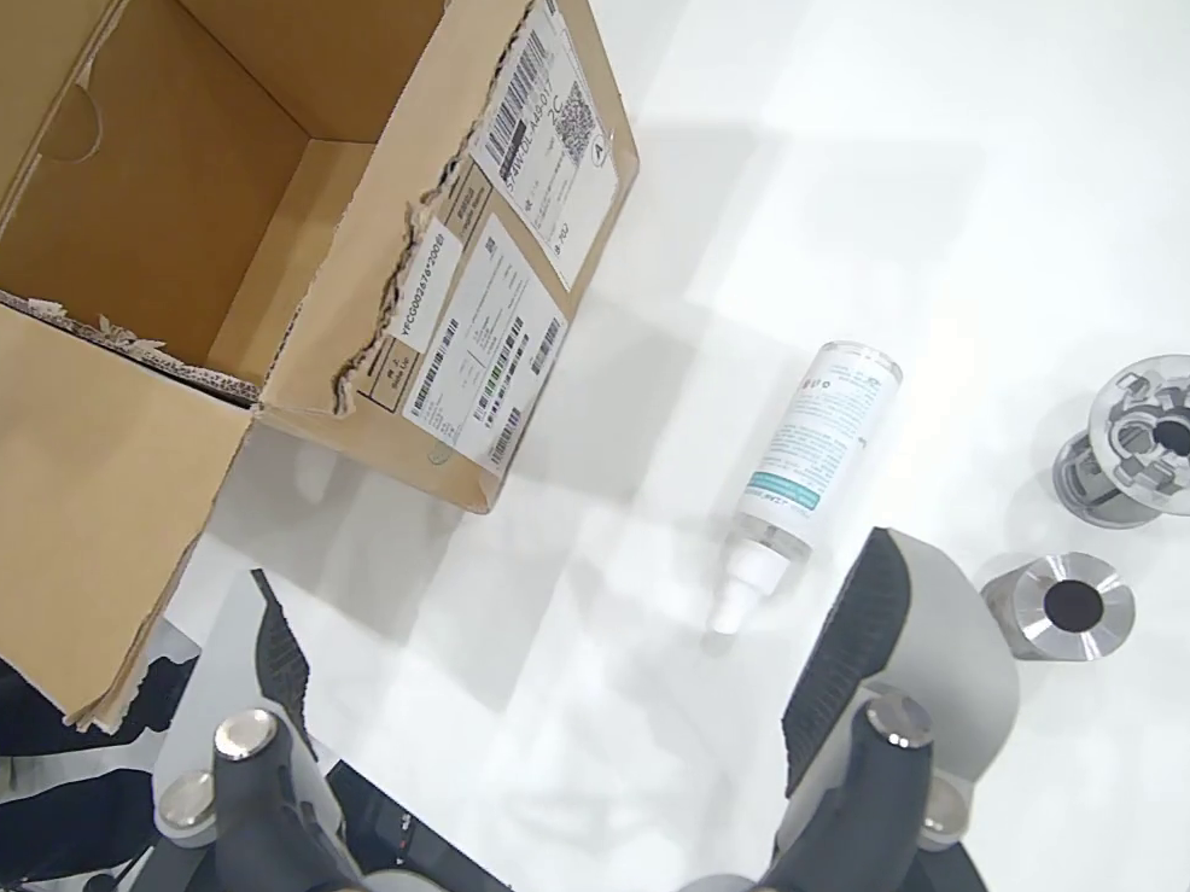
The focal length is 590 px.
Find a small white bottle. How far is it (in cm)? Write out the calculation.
Pixel: (835, 412)
Endpoints: (719, 632), (869, 347)
Size in pixels = √((869 - 719)² + (632 - 347)²) = 322 px
Physical size ≈ 14.9 cm
Depth = focal length · physical size / size in pixels = 590 · 14.9 / 322 = 27.3 cm
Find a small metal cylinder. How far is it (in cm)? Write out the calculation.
Pixel: (1066, 606)
Endpoints: (1039, 558), (1090, 660)
Size in pixels = √((1090 - 1039)² + (660 - 558)²) = 114 px
Physical size ≈ 3.8 cm
Depth = focal length · physical size / size in pixels = 590 · 3.8 / 114 = 19.7 cm
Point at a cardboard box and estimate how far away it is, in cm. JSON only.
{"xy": [309, 168], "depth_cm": 42.7}
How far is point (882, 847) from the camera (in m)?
0.06
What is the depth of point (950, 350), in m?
0.27
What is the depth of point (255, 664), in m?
0.09
